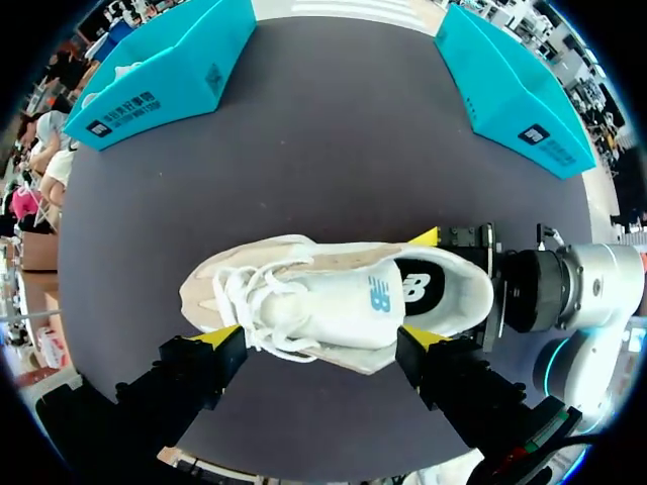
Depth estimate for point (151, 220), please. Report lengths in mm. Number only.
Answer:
237
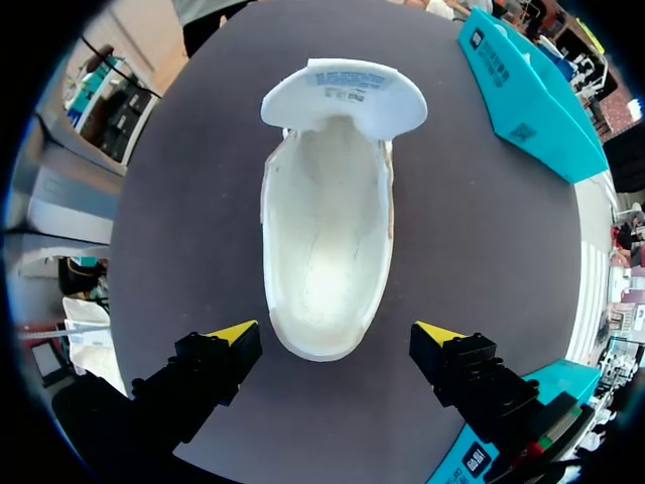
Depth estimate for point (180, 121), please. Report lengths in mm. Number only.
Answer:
235
